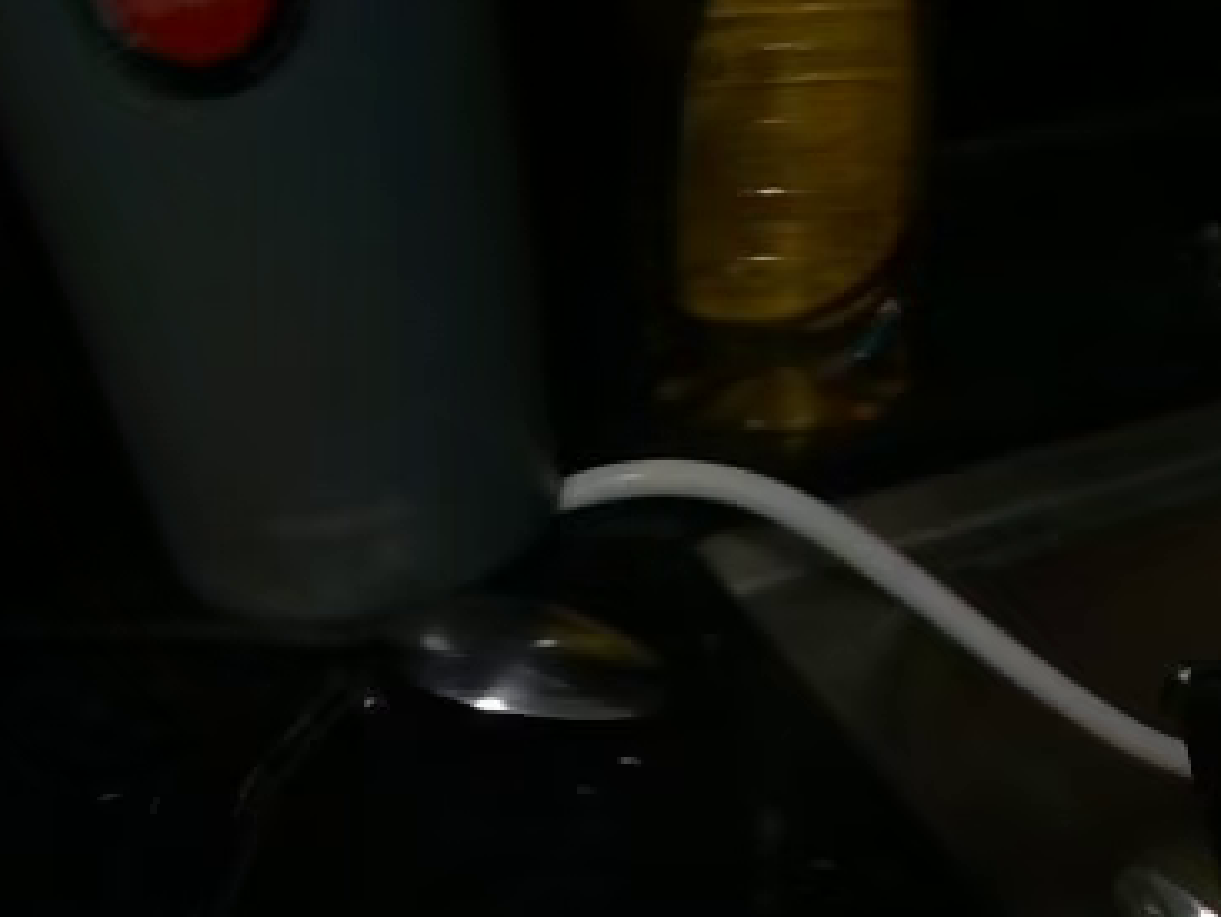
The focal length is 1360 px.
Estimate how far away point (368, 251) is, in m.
0.290
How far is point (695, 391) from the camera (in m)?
0.416
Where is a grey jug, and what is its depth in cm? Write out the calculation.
Position in the image: (235, 158)
Edges: (22, 186), (508, 101)
Size in the image = √((508 - 22)² + (186 - 101)²) = 493 px
True size ≈ 10.5 cm
Depth = focal length · true size / size in the image = 1360 · 10.5 / 493 = 29.0 cm
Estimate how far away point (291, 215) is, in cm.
27.9
